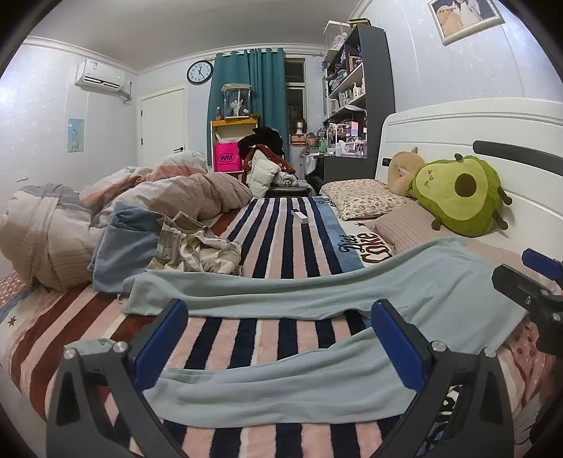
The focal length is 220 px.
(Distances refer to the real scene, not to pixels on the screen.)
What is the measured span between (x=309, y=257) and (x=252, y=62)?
3.11 metres

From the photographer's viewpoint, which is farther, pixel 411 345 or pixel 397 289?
pixel 397 289

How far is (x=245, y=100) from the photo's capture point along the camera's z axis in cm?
245.6

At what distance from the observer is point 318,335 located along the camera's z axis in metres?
0.34

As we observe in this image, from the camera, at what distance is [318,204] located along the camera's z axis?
1219 millimetres

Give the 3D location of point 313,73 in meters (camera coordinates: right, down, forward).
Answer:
(0.498, -2.402, 2.486)

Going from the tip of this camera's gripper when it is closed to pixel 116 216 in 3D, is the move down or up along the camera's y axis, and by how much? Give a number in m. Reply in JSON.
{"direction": "up", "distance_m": 0.087}

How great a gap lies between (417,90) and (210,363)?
169.5 cm

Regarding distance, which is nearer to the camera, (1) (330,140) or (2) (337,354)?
(2) (337,354)

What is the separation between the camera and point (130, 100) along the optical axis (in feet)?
7.64

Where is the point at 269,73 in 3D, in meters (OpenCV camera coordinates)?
(-0.142, -2.293, 2.391)

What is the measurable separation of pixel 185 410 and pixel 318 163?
5.803ft

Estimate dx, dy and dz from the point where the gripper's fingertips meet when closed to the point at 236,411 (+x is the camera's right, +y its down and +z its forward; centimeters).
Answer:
(-5.5, 18.9, 7.6)

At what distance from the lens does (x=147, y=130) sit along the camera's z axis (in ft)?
8.92

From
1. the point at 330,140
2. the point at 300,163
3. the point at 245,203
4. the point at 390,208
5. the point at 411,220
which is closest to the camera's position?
the point at 411,220

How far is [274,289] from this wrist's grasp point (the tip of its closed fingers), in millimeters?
334

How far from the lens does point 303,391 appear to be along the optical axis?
0.24 meters

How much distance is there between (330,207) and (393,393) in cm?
100.6

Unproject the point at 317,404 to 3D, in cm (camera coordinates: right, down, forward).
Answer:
(4.9, 21.6, 21.4)

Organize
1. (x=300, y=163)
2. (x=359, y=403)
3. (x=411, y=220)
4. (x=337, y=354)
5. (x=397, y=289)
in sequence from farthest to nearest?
(x=300, y=163), (x=411, y=220), (x=397, y=289), (x=337, y=354), (x=359, y=403)

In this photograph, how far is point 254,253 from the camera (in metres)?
0.67

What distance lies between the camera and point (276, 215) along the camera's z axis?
105.9 centimetres

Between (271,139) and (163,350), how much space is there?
7.446ft

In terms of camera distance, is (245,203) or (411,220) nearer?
(411,220)

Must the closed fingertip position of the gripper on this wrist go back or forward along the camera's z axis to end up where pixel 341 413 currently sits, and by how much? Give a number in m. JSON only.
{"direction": "forward", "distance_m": 0.066}

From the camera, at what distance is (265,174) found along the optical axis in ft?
6.48

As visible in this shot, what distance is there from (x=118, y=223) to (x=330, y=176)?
4.556ft
